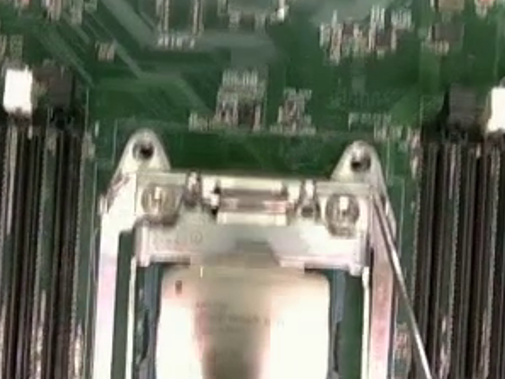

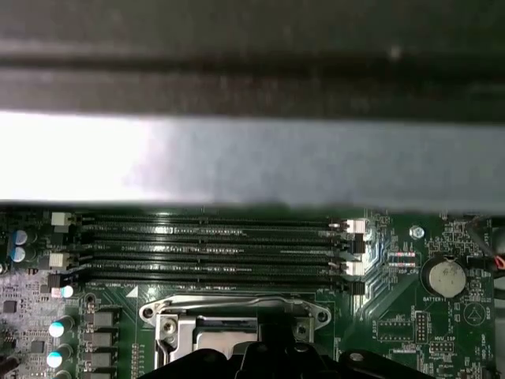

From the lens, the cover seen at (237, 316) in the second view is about 16.5 cm away.
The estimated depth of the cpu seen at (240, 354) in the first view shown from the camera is 16.9 cm.
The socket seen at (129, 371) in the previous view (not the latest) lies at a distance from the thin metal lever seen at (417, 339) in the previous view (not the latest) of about 7.4 cm.
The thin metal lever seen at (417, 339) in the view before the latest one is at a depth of 17.8 cm.
